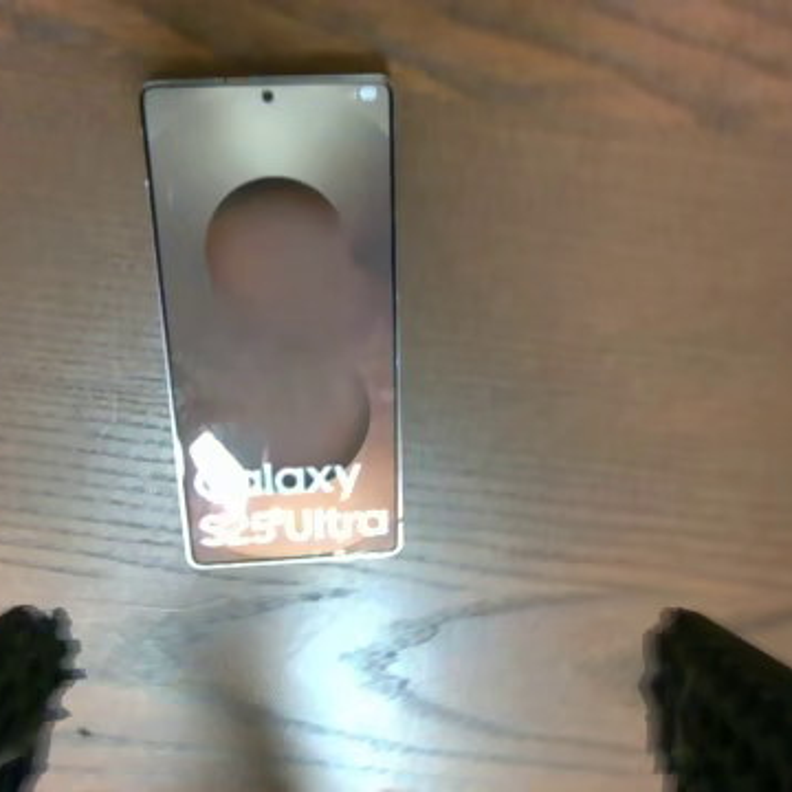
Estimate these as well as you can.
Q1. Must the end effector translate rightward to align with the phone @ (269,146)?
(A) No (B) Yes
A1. (A) No

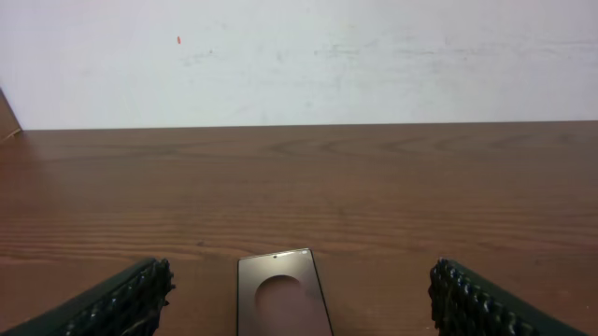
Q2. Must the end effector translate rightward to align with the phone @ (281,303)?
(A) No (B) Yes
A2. (A) No

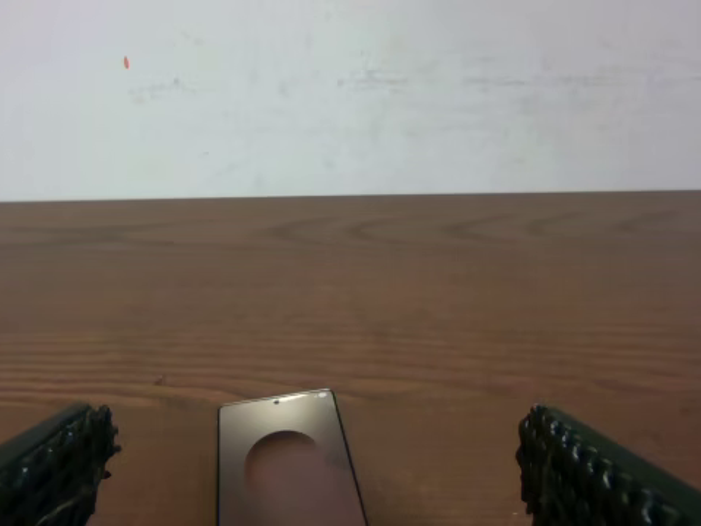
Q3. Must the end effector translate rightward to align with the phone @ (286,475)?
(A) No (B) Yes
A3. (A) No

